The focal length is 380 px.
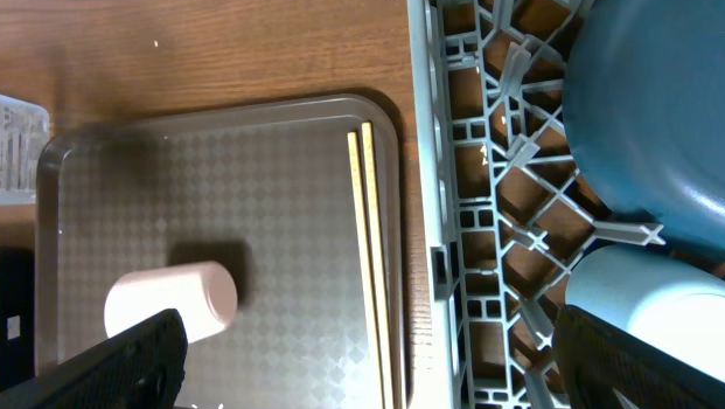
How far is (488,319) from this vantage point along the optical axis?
0.280 m

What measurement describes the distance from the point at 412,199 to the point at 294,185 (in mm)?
107

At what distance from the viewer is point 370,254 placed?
1.038 feet

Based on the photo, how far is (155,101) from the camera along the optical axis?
0.392 metres

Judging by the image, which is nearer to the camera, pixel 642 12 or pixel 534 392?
pixel 642 12

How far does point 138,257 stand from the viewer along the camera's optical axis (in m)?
0.390

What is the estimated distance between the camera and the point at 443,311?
20.7 cm

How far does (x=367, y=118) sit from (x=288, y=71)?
92 mm

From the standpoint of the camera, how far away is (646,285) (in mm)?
182

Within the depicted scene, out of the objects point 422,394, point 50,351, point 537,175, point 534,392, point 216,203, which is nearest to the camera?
point 534,392

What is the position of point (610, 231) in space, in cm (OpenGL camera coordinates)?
(15.2, -1.7, -23.2)

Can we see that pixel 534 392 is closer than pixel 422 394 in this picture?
Yes

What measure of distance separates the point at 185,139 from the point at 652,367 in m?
0.397

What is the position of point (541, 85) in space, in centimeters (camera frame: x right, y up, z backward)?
(12.8, 8.5, -27.0)

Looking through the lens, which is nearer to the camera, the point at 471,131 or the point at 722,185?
the point at 722,185

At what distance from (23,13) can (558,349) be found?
64.1 centimetres

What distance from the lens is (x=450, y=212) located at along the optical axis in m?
0.247

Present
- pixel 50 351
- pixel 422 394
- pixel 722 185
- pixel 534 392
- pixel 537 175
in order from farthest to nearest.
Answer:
pixel 50 351, pixel 422 394, pixel 537 175, pixel 534 392, pixel 722 185

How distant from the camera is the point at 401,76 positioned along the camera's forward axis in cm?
32.0

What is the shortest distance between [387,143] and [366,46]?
0.090 metres

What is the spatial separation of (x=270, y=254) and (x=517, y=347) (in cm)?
22.0

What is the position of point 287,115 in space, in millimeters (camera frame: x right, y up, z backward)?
(-68, 81, -343)

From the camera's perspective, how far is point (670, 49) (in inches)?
6.90
